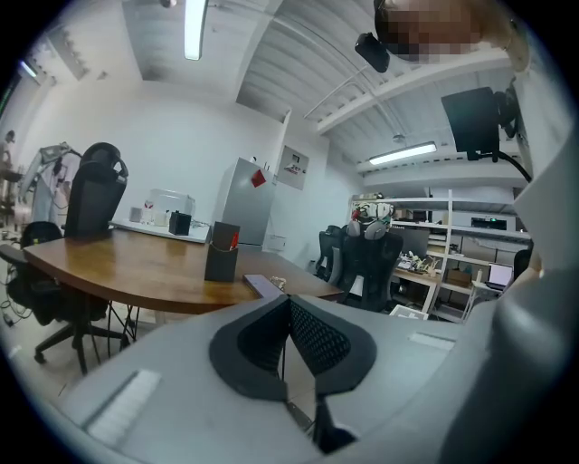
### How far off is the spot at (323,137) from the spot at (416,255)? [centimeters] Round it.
Roughly 264 cm.

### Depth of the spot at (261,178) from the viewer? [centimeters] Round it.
It's 144 cm away.

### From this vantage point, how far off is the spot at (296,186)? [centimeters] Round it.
Somewhere near 215 cm.

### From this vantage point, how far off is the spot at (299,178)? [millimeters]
Approximately 2162 mm.

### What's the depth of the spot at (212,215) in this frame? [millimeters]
That's 1715 mm.

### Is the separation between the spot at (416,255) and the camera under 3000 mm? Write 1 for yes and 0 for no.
1

